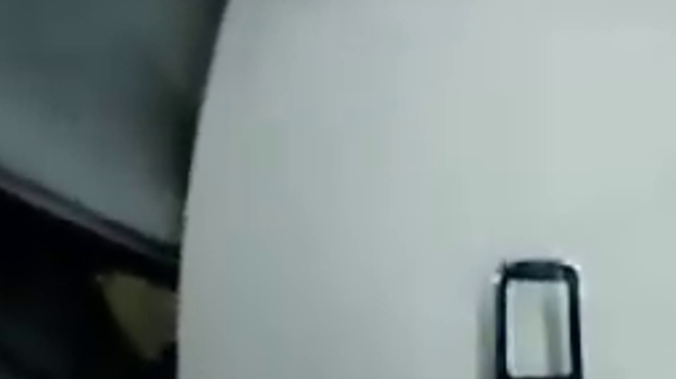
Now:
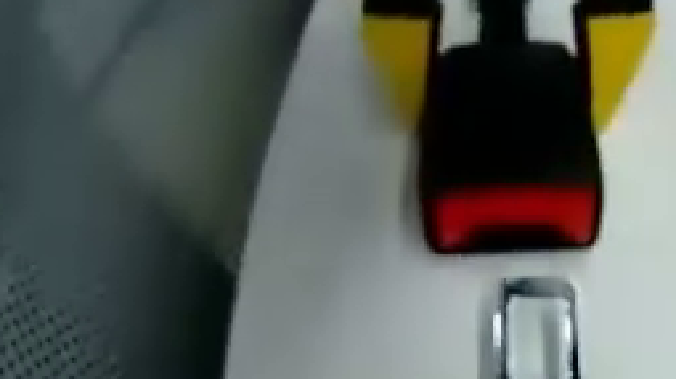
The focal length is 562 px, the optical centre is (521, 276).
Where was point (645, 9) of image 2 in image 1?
out of view
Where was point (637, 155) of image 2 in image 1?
out of view
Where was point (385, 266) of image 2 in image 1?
out of view
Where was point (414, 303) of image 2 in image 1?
out of view
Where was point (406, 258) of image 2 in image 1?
out of view
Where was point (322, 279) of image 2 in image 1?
out of view
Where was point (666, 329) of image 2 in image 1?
out of view
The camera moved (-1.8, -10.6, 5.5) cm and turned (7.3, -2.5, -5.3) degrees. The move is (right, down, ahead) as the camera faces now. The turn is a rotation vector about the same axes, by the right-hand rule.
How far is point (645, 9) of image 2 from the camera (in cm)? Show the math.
Match in image 1: out of view, so can't triangulate
Estimated depth ≈ 14.8 cm
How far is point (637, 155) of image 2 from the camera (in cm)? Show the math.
Match in image 1: out of view, so can't triangulate
Estimated depth ≈ 18.4 cm
